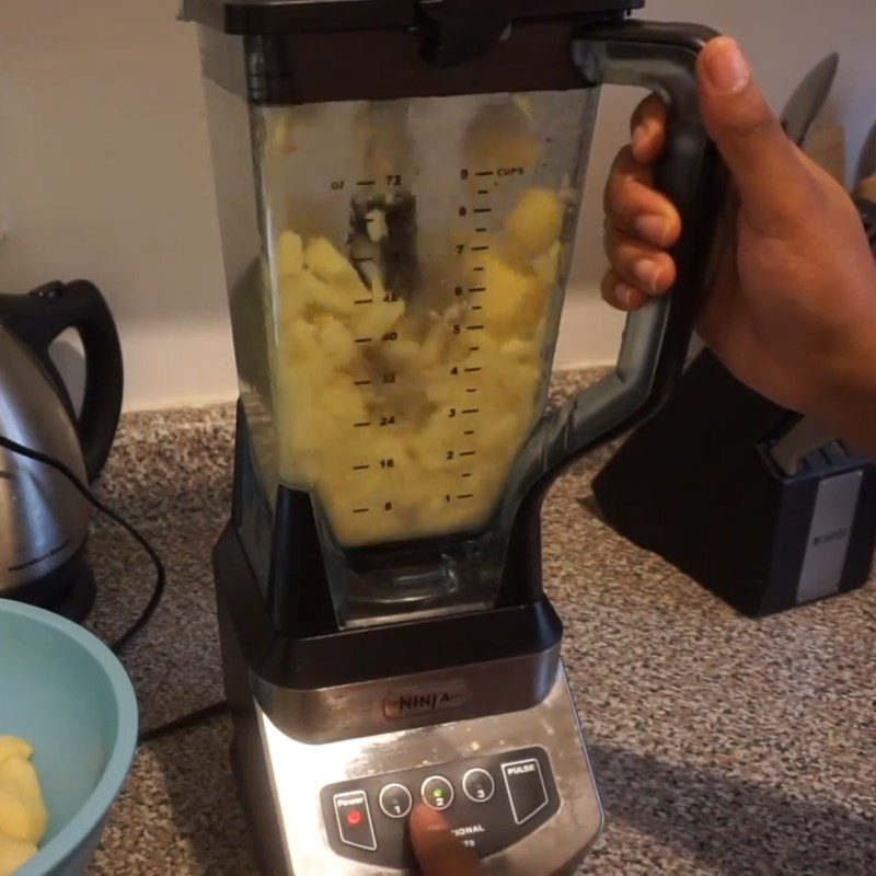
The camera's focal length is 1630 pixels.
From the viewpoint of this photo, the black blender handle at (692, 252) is 74.7 cm away.
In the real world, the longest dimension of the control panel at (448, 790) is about 12.0 cm.
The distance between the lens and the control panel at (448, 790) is 84.0 cm.
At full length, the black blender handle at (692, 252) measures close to 18.8 cm.
